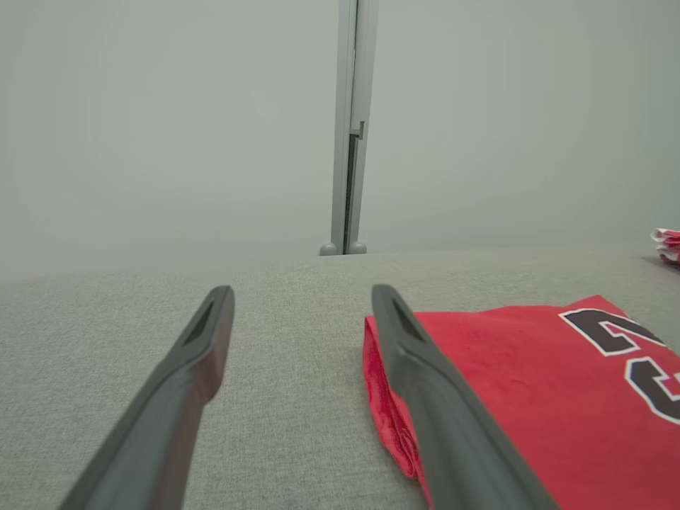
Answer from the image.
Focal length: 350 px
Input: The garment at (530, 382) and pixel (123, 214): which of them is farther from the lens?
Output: pixel (123, 214)
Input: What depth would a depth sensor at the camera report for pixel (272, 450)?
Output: 0.196m
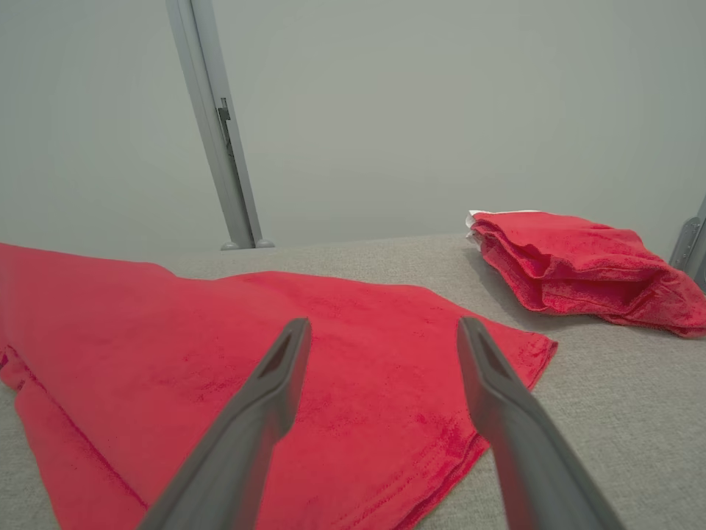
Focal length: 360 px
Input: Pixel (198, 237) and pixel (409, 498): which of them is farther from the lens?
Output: pixel (198, 237)
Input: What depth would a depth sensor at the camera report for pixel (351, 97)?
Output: 0.657m
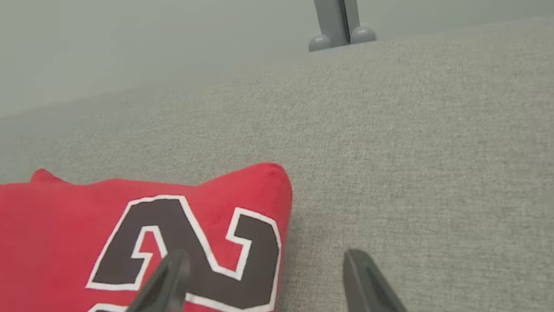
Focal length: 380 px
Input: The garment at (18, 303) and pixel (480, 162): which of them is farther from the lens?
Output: pixel (480, 162)
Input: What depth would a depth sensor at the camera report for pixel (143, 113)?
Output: 0.353m
